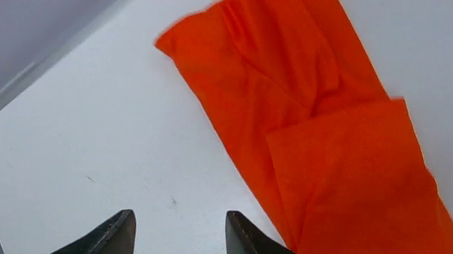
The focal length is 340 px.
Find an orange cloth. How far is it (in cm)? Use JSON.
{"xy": [274, 61], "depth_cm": 37.8}
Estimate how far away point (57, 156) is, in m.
0.502
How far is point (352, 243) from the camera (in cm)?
34.6
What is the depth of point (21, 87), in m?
0.538
